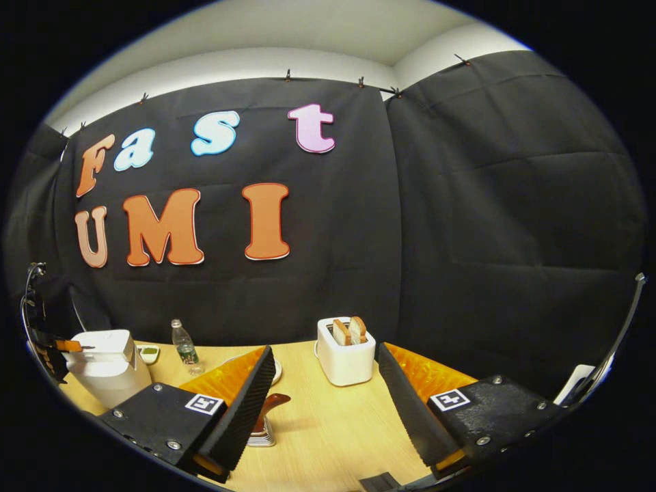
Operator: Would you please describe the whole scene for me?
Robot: A fisheye view shows a gripper with black and orange fingers reaching over a light tabletop that holds several household items. Behind it, black cloth hangs as a backdrop, decorated with large colourful letters spelling "Fast UMI".
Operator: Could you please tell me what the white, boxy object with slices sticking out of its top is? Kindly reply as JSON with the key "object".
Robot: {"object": "toaster"}
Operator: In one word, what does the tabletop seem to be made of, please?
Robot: Wood
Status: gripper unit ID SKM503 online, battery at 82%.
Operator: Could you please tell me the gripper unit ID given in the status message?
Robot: The unit ID is SKM503.
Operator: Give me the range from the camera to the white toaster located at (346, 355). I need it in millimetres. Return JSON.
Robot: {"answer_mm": 450}
